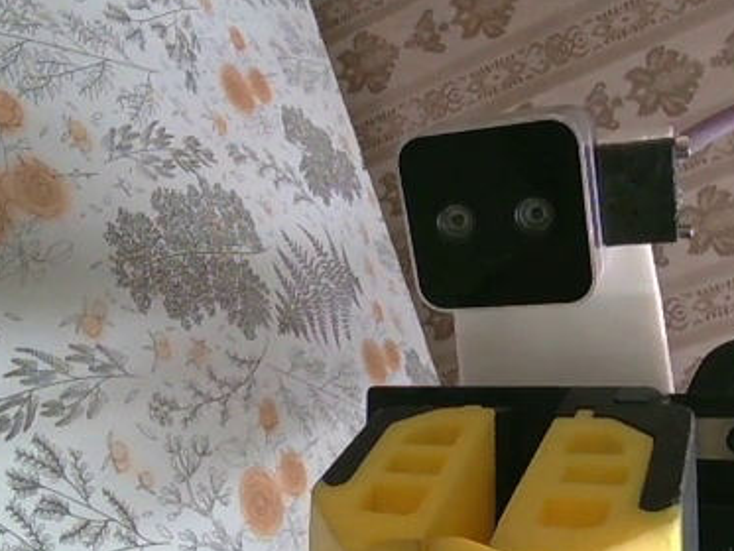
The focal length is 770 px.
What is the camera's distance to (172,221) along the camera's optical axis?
45.1 cm

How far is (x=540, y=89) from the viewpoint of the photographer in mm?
759

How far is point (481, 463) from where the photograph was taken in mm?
140

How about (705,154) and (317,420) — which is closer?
(317,420)

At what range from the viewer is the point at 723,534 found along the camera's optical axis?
153 millimetres

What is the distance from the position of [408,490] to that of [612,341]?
0.078 m

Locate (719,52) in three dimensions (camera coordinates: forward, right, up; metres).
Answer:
(0.691, 0.324, 0.206)

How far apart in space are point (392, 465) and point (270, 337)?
0.373m

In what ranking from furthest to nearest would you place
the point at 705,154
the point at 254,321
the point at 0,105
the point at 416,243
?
the point at 705,154 → the point at 254,321 → the point at 0,105 → the point at 416,243

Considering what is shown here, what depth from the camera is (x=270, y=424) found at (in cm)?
46.9

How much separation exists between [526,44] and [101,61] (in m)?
0.458

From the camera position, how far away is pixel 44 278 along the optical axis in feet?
1.146

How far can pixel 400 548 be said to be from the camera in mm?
86

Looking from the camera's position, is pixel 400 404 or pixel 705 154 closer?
pixel 400 404

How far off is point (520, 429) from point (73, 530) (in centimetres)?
22.5

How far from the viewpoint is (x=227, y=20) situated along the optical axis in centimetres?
60.4

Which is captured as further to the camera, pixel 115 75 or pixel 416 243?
pixel 115 75

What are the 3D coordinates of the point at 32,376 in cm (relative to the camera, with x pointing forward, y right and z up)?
(32.4, -13.9, -4.2)

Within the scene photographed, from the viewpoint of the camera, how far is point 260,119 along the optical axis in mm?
599

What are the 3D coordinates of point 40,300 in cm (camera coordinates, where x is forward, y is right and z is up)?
(34.2, -14.3, -1.1)

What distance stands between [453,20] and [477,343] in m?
0.664

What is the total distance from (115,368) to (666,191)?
28.1 centimetres

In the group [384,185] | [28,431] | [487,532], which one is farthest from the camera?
[384,185]
